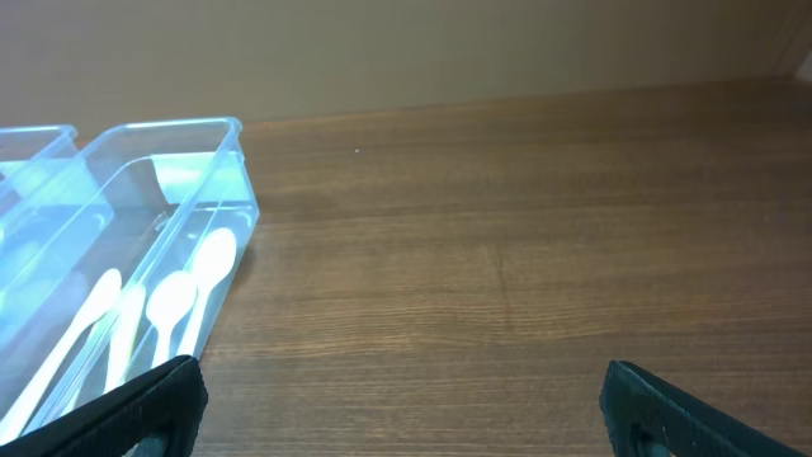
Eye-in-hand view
Determine whether the white spoon at (212, 262) is positioned to the right of the gripper in the frame. True or false?

False

What depth would a depth sensor at the camera report for the white spoon at (212, 262)? Tell me briefly.

Roughly 35.4 centimeters from the viewpoint.

